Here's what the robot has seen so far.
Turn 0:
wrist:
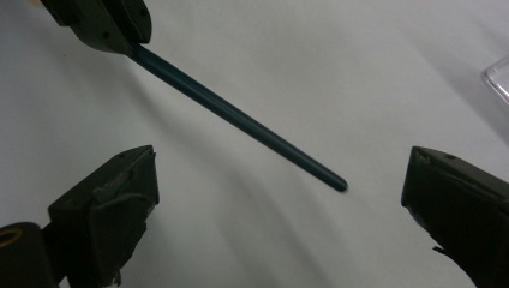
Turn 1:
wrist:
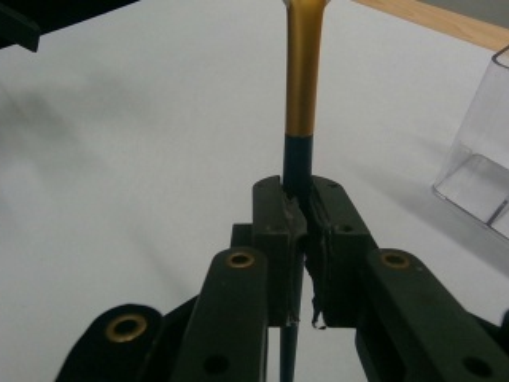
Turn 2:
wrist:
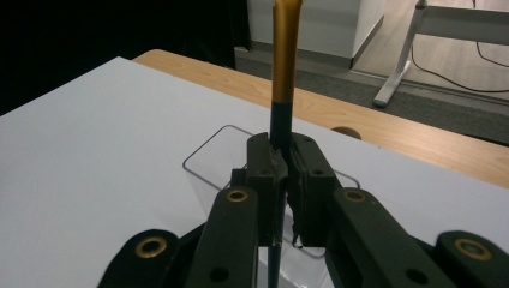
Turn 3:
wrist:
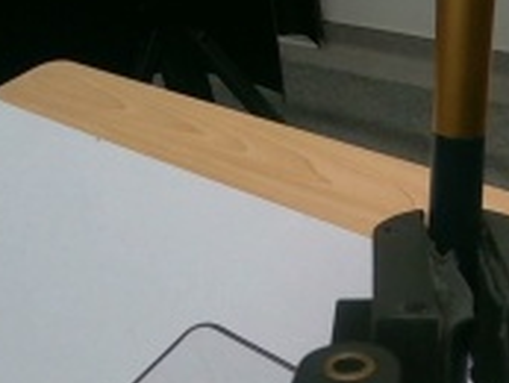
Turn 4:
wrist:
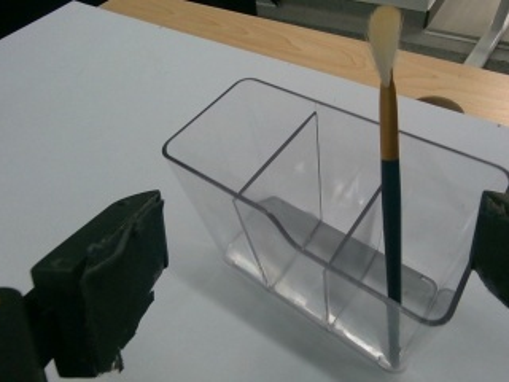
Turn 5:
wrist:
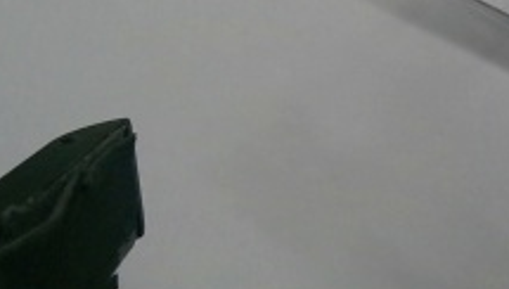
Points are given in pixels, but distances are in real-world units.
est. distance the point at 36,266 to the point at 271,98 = 15.8 cm
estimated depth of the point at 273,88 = 22.0 cm
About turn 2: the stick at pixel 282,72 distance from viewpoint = 8.3 cm
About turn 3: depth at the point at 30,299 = 40.0 cm
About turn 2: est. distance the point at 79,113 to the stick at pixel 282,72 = 49.9 cm
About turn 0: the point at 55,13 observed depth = 9.5 cm
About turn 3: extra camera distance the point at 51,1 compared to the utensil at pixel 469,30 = 119.2 cm
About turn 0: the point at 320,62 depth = 17.5 cm
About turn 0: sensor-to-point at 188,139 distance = 14.7 cm
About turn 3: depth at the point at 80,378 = 34.4 cm
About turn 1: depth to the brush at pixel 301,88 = 8.2 cm
